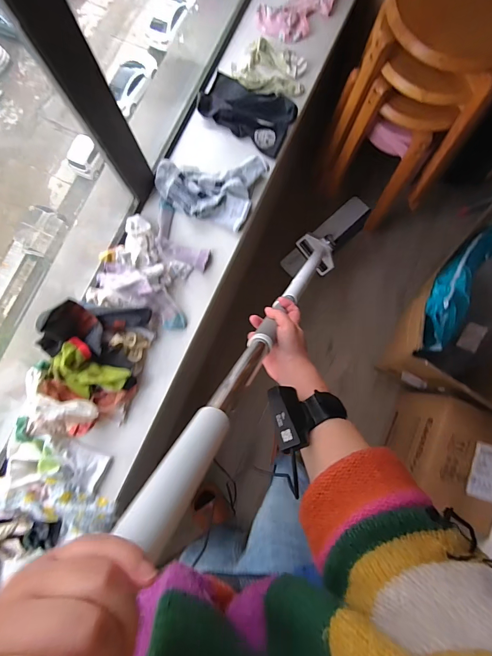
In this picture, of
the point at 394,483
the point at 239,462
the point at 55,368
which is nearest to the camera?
the point at 394,483

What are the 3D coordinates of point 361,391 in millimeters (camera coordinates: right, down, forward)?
(406, 223, 1224)

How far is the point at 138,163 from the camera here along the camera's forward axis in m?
0.732

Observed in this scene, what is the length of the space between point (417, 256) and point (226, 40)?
0.912m

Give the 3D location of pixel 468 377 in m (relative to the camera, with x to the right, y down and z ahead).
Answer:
(0.655, 0.145, 1.020)

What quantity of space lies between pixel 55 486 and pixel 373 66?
1.079 m

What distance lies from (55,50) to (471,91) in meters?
0.769

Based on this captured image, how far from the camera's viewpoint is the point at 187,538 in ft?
3.554

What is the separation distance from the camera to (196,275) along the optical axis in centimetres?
78.1

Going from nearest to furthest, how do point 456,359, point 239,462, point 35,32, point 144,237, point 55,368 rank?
point 35,32
point 55,368
point 144,237
point 456,359
point 239,462

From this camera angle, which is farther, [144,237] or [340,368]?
[340,368]

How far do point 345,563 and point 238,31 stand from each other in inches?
43.26

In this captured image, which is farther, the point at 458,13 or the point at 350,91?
the point at 350,91

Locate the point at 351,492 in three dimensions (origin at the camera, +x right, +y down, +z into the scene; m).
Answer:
(0.097, 0.151, 0.318)

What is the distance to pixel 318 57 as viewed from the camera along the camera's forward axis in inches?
33.78

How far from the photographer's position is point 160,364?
2.485ft

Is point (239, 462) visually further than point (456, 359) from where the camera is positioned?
Yes

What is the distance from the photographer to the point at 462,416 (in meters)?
0.864

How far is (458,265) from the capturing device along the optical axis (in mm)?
862

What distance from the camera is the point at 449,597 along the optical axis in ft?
0.678

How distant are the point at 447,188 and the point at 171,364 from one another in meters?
1.231

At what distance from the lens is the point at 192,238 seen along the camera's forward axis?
789 millimetres

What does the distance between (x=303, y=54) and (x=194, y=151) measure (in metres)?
0.366
